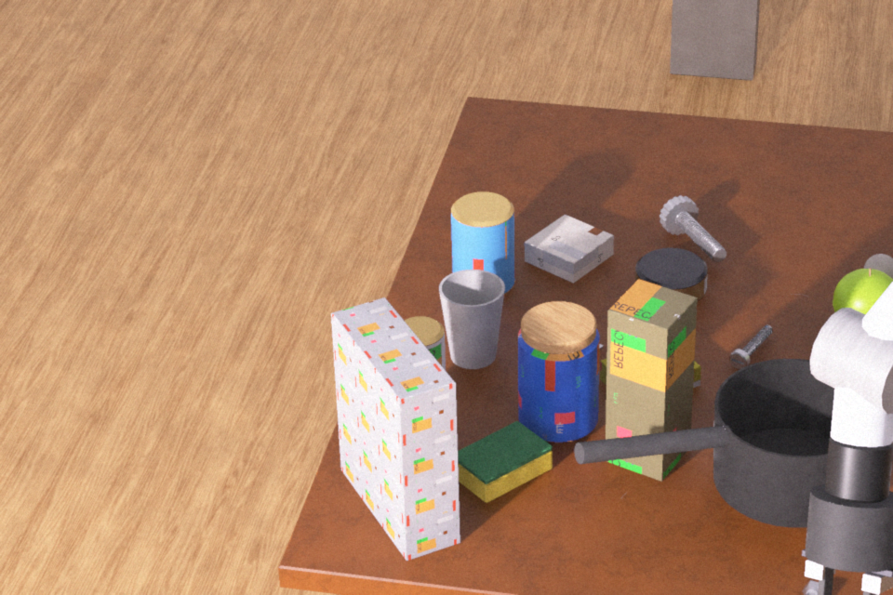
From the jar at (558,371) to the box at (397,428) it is 0.25 m.
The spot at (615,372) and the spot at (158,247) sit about 1.87 m from each other.
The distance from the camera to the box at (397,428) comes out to 2.27 m.
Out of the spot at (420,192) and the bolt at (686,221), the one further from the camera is the spot at (420,192).
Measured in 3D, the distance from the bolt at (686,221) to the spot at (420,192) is 1.49 m.
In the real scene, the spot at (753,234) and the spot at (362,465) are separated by 0.69 m, point to point.
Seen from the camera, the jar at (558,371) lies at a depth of 2.46 m.
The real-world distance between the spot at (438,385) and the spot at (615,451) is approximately 0.20 m.
